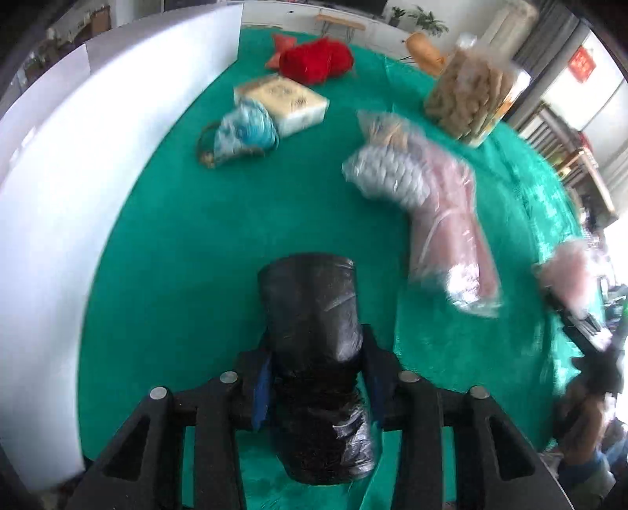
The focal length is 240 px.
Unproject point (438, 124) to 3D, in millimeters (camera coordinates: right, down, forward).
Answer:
(168, -204, 262)

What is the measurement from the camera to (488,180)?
0.249 m

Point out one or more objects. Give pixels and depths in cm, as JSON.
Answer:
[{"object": "black plastic-wrapped roll", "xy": [314, 314], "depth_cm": 9.1}]

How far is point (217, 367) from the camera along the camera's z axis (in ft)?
0.380

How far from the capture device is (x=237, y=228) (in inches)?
5.82

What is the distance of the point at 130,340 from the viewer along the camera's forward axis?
107mm

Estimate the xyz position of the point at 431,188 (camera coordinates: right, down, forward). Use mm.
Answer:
(83, -60, 156)

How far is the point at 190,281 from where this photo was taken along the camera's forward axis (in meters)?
0.129

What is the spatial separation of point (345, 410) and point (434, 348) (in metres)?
0.096

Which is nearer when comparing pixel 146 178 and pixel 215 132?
pixel 146 178

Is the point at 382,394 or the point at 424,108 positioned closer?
the point at 382,394

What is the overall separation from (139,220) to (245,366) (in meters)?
0.131

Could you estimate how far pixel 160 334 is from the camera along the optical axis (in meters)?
0.114

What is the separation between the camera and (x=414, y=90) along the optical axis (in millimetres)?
308

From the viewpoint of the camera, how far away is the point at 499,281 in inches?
7.31

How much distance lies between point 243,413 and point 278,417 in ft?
0.081

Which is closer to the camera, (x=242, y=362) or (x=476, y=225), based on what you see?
(x=242, y=362)

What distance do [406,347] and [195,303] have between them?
13.1cm
